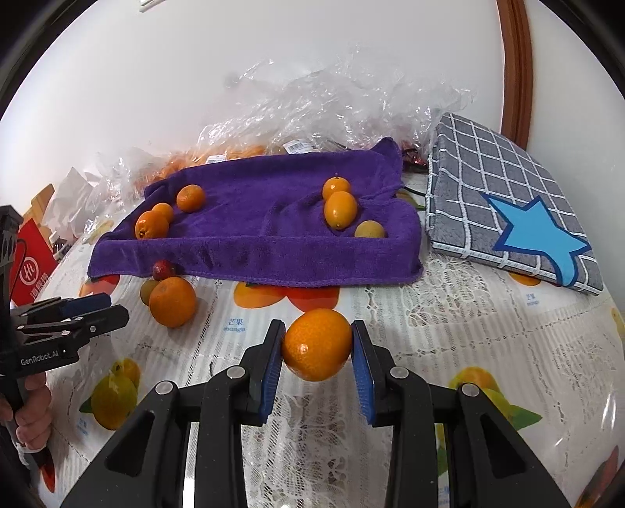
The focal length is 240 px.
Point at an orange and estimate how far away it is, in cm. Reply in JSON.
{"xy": [316, 344], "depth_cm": 9.9}
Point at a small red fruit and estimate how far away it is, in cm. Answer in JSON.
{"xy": [163, 268], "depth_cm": 18.7}
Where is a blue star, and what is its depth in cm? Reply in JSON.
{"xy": [515, 211], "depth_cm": 20.5}
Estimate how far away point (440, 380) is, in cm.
12.1
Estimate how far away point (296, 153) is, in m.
0.325
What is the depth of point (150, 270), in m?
0.205
